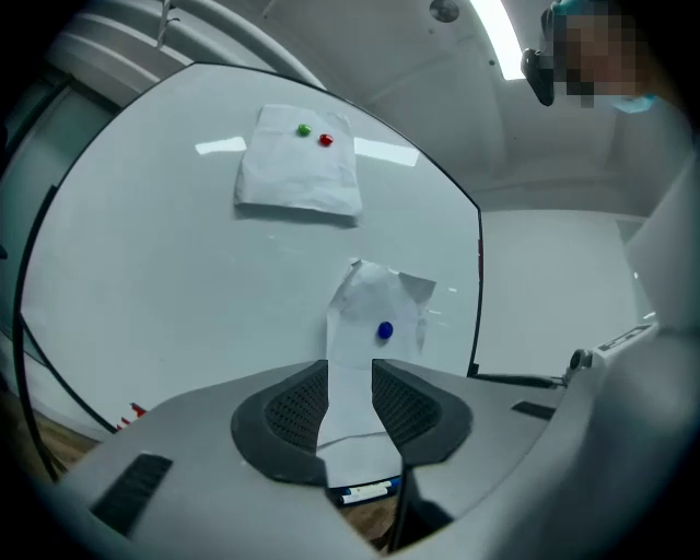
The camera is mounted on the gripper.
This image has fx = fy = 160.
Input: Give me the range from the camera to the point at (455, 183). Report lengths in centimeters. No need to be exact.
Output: 49 cm
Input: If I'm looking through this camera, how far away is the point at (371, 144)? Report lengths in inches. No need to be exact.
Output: 13 in
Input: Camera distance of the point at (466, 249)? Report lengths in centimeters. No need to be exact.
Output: 43 cm
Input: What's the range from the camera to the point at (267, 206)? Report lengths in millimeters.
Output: 222 mm
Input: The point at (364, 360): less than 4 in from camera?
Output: No
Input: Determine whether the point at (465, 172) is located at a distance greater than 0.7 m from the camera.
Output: Yes
